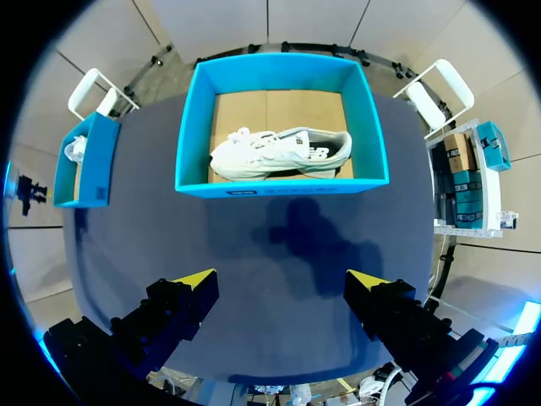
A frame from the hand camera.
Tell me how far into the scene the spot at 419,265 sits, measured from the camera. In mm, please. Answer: 415 mm
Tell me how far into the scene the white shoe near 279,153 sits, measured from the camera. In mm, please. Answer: 300 mm
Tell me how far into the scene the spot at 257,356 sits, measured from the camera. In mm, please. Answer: 385 mm
